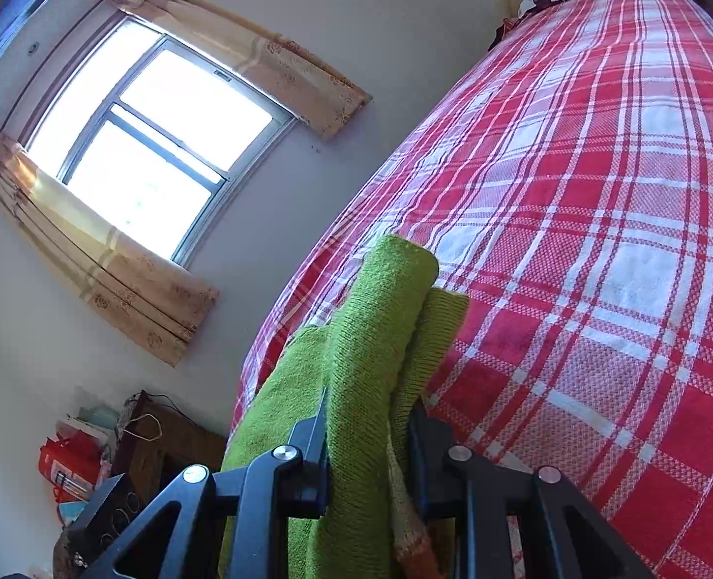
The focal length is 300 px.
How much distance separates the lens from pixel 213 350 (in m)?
1.366

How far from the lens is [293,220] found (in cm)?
135.1

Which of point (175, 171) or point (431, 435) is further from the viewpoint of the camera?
point (175, 171)

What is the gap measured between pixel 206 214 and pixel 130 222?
0.444 meters

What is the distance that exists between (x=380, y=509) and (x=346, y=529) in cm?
1.1

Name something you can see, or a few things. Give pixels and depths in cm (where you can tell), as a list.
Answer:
- cluttered bedside cabinet (159, 444): 115.6 cm
- plaid bed sheet (611, 223)
- curtained window (159, 139)

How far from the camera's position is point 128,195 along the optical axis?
113.6 cm

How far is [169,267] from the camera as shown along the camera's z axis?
3.716 feet

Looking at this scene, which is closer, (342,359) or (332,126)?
(342,359)

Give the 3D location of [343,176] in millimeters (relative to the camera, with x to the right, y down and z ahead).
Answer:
(-62, -534, 1357)

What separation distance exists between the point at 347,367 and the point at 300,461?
3.2 cm

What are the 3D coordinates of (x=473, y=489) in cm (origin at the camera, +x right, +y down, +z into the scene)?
(2.8, 4.8, 5.7)

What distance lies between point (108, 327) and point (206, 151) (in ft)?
3.361

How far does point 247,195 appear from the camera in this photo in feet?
4.189

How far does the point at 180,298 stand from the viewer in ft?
3.870

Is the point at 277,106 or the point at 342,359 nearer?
the point at 342,359

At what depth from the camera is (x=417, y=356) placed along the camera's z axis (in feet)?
0.319

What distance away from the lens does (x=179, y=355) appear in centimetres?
122.9
